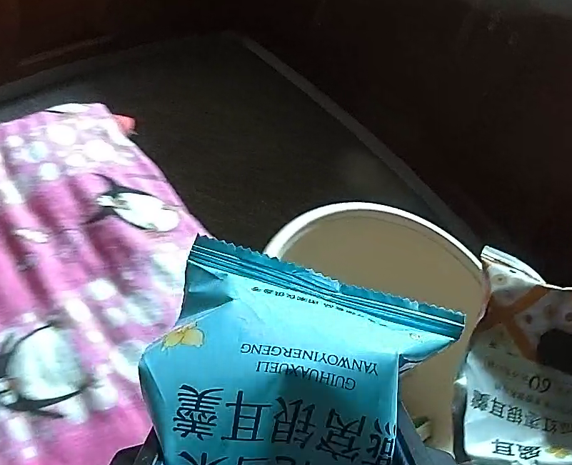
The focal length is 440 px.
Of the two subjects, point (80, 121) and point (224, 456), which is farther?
point (80, 121)

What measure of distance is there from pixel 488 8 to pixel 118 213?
93.5 cm

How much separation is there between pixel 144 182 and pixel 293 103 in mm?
1145

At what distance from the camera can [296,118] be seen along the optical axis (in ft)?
4.27

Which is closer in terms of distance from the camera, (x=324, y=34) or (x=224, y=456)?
(x=224, y=456)

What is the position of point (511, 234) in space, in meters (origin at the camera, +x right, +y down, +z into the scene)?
(0.561, -0.013, 1.001)

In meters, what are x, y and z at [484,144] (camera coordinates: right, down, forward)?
(0.471, -0.225, 0.973)

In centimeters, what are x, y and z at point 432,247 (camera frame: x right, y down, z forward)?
(15.4, 1.3, 45.0)

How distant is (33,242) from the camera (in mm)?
218

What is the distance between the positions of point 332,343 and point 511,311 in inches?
5.33

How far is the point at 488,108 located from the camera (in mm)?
930

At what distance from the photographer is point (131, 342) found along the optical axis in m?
0.20

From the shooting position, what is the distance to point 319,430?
0.09 m

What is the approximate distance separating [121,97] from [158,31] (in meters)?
0.27

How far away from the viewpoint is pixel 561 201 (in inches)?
33.87

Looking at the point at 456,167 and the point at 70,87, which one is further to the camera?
the point at 70,87

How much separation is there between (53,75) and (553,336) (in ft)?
4.44

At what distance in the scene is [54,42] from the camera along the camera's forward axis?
1048 mm

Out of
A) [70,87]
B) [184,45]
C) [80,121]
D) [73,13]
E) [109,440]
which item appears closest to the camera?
[109,440]

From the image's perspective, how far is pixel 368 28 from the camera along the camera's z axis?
1.10 meters

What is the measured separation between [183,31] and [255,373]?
1.47 metres

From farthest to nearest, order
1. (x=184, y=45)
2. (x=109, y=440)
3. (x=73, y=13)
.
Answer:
(x=184, y=45), (x=73, y=13), (x=109, y=440)

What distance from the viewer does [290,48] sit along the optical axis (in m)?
1.34
